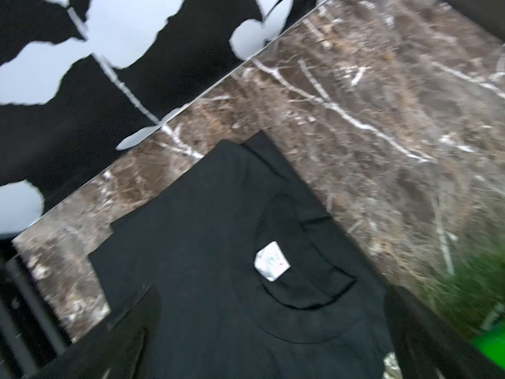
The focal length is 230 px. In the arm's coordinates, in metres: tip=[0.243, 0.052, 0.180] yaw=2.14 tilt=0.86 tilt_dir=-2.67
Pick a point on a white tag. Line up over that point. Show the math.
White tag: pixel (271, 264)
Going straight down, the gripper lands at: (256, 279)
Gap right in the picture ≈ 0.016 m
Gap up in the picture ≈ 0.014 m
Picture right, in the arm's axes = (cos(yaw), sin(yaw)) = (cos(2.14), sin(2.14)) = (-0.539, 0.842)
Picture up, in the arm's axes = (-sin(yaw), cos(yaw)) = (-0.842, -0.539)
Move = gap right × picture right + gap up × picture up = 0.016 × (-0.539, 0.842) + 0.014 × (-0.842, -0.539) = (-0.020, 0.006) m
New position = tip + move = (0.243, 0.052) + (-0.020, 0.006) = (0.223, 0.058) m
Distance to move = √((-0.020)² + 0.006²) = 0.021 m
Already lined up (within 0.02 m)? 0.021 ≥ 0.02, so no
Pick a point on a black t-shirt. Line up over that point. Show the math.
Black t-shirt: pixel (303, 324)
Going straight down, the gripper lands at: (256, 279)
Gap right in the picture ≈ 0.047 m
Gap up in the picture ≈ -0.037 m
Picture right, in the arm's axes = (cos(yaw), sin(yaw)) = (cos(2.14), sin(2.14)) = (-0.539, 0.842)
Picture up, in the arm's axes = (-sin(yaw), cos(yaw)) = (-0.842, -0.539)
Move = gap right × picture right + gap up × picture up = 0.047 × (-0.539, 0.842) + (-0.037) × (-0.842, -0.539) = (0.006, 0.060) m
New position = tip + move = (0.243, 0.052) + (0.006, 0.060) = (0.249, 0.112) m
Distance to move = √(0.006² + 0.060²) = 0.060 m
Already lined up (within 0.02 m)? 0.060 ≥ 0.02, so no
